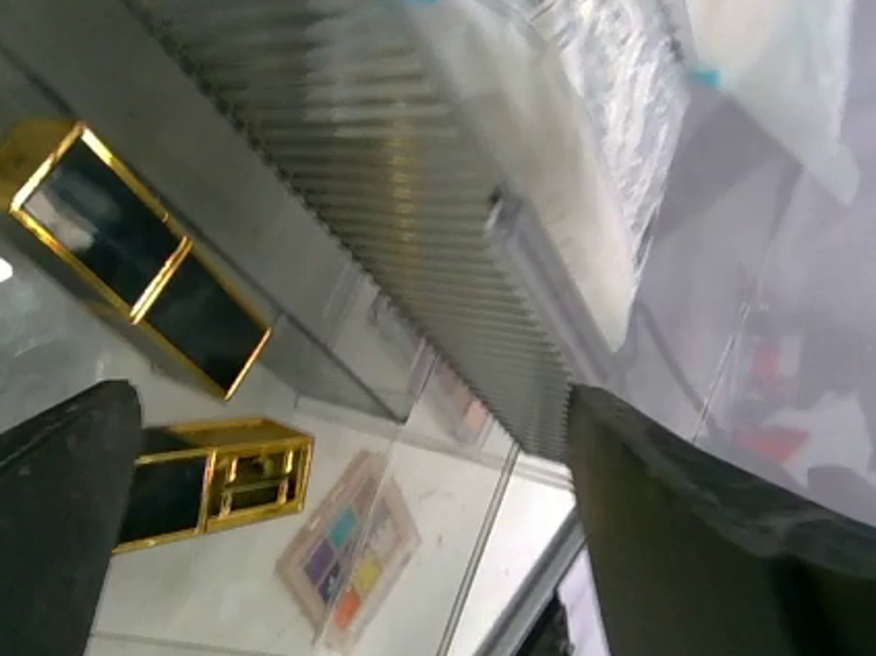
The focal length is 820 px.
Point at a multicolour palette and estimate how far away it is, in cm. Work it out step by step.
Location: (340, 565)
Opposite edges: (308, 613), (394, 486)
Apparent span = √((394 - 308)² + (613 - 486)²) = 153 px
True span ≈ 7.4 cm
Depth = focal length · true span / apparent span = 820 · 7.4 / 153 = 39.7 cm
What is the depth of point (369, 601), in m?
0.400
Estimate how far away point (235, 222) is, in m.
0.297
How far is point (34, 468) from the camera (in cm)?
10.8
